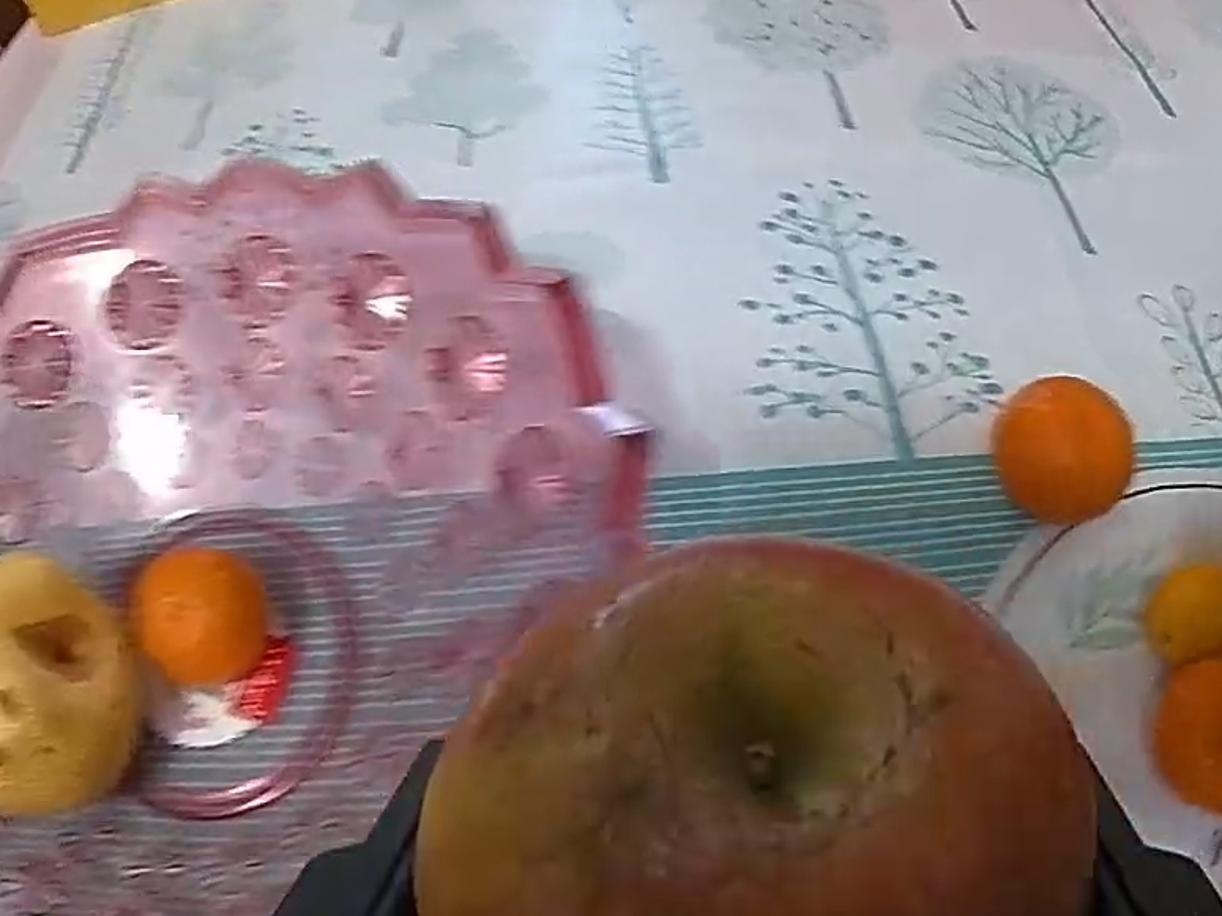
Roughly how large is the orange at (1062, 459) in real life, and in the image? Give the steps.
Real span ≈ 4.4 cm
Endpoints: (1062, 376), (1062, 522)
Span in pixels = 522 - 376 = 146 px
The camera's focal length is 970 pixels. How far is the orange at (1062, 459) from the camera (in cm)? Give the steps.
Depth = focal length · real span / span in pixels = 970 · 4.4 / 146 = 29.2 cm
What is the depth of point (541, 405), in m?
0.241
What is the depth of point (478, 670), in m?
0.235
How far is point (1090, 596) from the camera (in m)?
0.285
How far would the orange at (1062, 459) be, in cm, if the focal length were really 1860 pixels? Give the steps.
Depth = focal length · real span / span in pixels = 1860 · 4.4 / 146 = 56.1 cm
